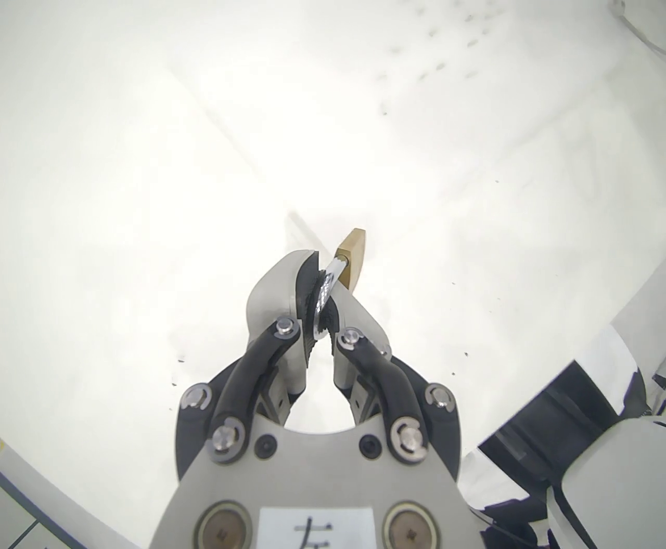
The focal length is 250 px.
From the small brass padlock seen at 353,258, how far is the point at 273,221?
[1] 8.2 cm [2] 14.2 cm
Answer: 1
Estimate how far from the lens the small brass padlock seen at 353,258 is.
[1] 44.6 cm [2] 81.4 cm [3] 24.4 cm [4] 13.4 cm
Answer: 4
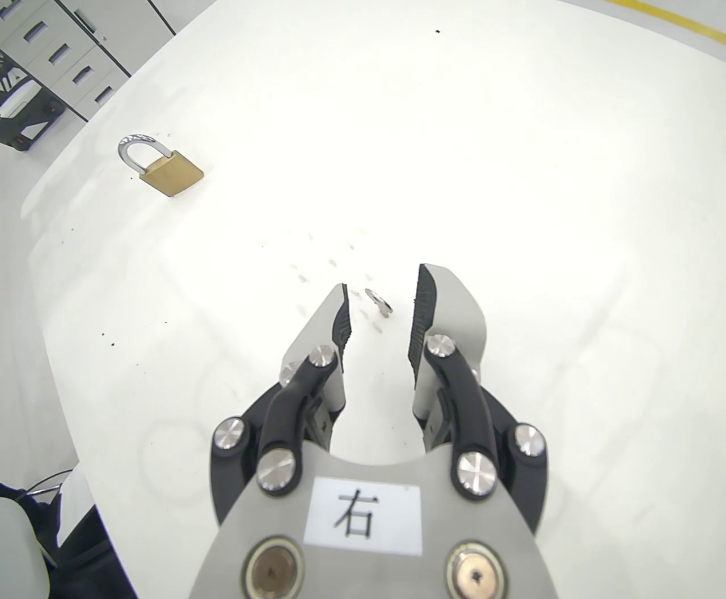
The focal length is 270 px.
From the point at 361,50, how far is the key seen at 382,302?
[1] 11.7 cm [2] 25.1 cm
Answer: 2
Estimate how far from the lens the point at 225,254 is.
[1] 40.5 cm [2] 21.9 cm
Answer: 2
